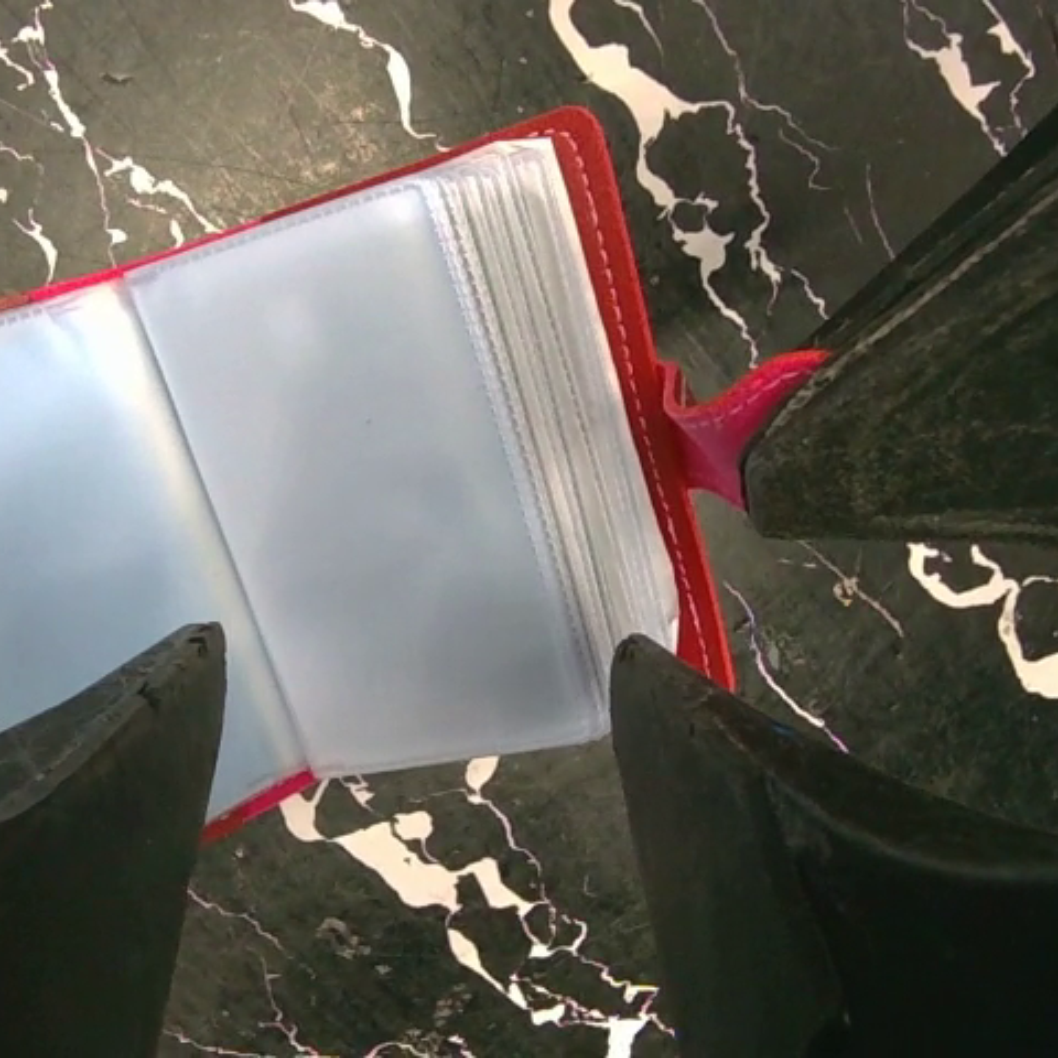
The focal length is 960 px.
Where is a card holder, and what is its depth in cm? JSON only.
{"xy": [298, 435], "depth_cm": 15.4}
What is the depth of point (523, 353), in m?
0.145
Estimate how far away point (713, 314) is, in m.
0.192
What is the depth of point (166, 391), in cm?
15.7
